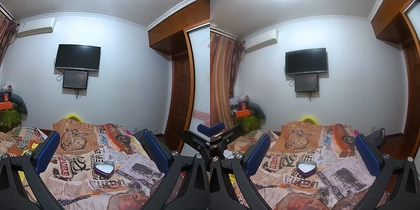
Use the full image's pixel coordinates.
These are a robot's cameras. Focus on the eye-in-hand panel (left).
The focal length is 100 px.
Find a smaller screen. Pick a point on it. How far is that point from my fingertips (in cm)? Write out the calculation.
Where the fingertips would meet: pixel (101, 129), depth ≈ 13.1 cm
Smaller screen: pixel (75, 79), depth ≈ 150.9 cm
Forward = object depth − fingertip depth = 150.9 − 13.1 = 137.8 cm
Right of the fingertips ≈ -41.0 cm
Down from the fingertips ≈ -40.3 cm
Straight-line distance = √(forward² + right² + down²) = √(137.8² + (-41.0)² + (-40.3)²) = 149.3 cm
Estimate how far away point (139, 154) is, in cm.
54.2
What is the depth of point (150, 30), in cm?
158.4
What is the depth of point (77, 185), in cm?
29.0
